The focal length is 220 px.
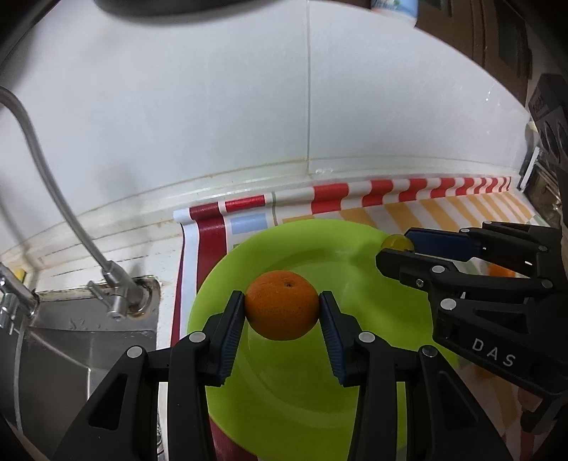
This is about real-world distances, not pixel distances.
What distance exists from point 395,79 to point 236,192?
225mm

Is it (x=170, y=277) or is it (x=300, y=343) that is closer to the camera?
(x=300, y=343)

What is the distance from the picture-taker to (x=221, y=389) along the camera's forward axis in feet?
0.381

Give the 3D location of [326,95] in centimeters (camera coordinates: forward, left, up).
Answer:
(18.0, -4.4, 14.6)

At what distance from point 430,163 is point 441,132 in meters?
0.054

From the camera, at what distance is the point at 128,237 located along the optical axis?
225 mm

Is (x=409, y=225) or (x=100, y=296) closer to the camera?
(x=100, y=296)

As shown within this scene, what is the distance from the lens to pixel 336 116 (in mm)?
199

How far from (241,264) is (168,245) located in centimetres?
10.8

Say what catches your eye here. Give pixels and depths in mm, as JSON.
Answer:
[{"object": "round orange tangerine", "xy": [282, 309], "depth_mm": 99}, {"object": "lime-green round plate", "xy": [305, 408], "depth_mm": 114}]

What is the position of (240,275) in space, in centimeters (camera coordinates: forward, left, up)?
(18.2, 3.5, -2.9)

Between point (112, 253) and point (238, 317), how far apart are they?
0.792ft

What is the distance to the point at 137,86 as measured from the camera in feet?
0.420

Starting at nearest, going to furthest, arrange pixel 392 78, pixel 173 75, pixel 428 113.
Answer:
pixel 173 75 → pixel 392 78 → pixel 428 113

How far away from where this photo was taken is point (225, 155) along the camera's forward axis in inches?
8.15

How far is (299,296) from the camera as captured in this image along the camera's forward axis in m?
0.104

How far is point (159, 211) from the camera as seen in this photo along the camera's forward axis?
0.713 feet

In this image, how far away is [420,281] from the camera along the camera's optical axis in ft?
0.326
